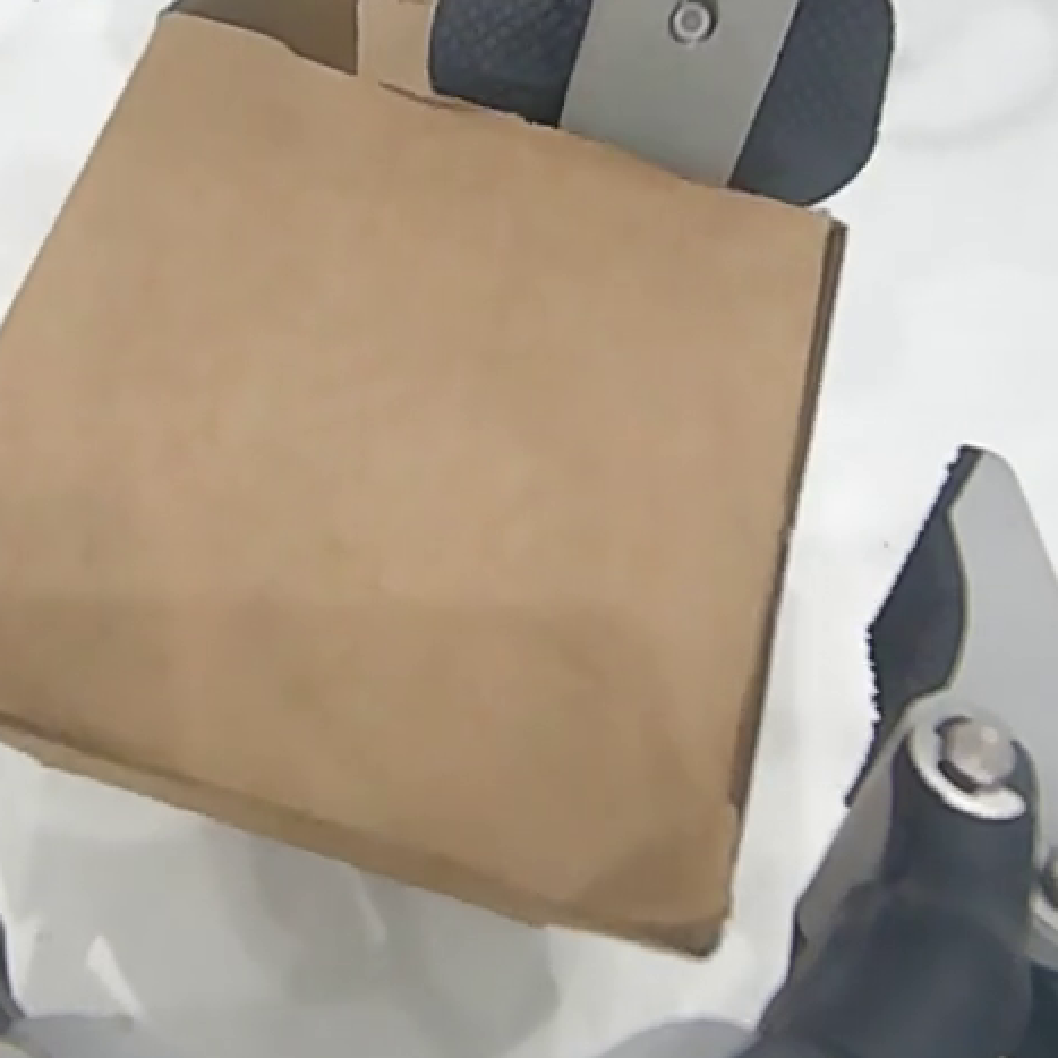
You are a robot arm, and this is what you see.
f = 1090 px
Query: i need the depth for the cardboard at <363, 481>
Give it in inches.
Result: 4.1 in.
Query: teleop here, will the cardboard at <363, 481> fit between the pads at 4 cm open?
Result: No.
